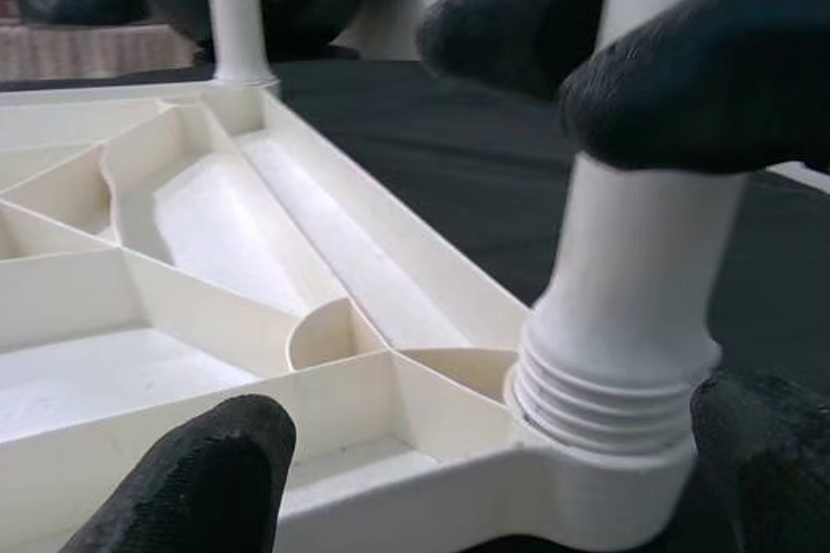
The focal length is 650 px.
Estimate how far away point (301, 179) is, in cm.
43.9
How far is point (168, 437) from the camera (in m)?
0.078
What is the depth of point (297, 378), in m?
0.193
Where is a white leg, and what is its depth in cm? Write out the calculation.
Position in the image: (241, 53)
Opposite edges: (212, 24), (260, 20)
Size in pixels = sqrt((260 - 212)^2 + (24 - 20)^2) = 48 px
Physical size ≈ 3.8 cm
Depth = focal length * physical size / size in pixels = 650 * 3.8 / 48 = 51.5 cm
